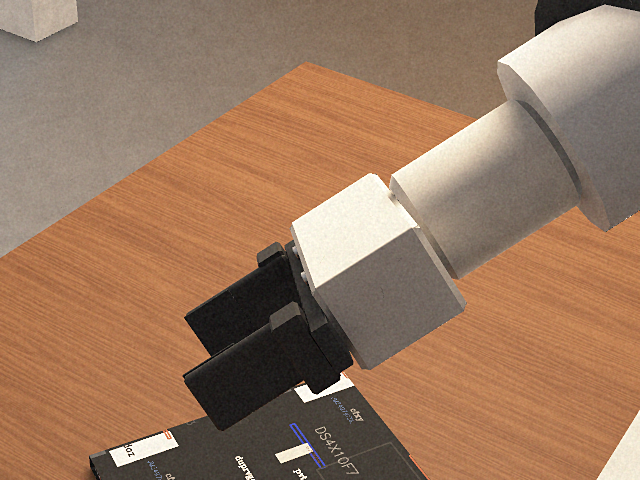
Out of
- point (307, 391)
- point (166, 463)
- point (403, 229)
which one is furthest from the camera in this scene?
point (307, 391)

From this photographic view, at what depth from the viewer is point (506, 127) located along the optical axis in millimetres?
385

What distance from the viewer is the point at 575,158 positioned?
0.373 metres

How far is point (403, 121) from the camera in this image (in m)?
1.232

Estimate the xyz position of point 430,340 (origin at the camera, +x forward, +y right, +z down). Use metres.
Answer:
(0.948, 0.088, 0.080)

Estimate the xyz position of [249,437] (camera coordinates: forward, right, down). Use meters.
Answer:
(0.837, -0.049, 0.138)

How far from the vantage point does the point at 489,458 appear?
2.771ft

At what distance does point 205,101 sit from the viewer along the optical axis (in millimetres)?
2725

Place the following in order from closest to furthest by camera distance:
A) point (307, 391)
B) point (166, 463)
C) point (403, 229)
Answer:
point (403, 229) < point (166, 463) < point (307, 391)

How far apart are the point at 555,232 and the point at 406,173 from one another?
0.709 m

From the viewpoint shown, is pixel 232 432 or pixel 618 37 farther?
pixel 232 432

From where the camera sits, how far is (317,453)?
0.827 metres

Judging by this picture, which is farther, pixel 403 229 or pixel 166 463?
pixel 166 463

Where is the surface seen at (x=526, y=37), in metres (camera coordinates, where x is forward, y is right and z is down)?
(3.049, 0.527, -0.516)

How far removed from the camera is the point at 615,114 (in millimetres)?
366

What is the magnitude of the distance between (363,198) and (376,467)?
438 millimetres

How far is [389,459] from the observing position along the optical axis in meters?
0.824

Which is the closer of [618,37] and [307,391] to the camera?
[618,37]

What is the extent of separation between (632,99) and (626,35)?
0.021 meters

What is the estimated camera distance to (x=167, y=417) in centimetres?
86.8

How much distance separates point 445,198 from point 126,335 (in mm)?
599

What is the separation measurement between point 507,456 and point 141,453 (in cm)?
25.7

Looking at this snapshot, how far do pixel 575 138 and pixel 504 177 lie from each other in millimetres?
26
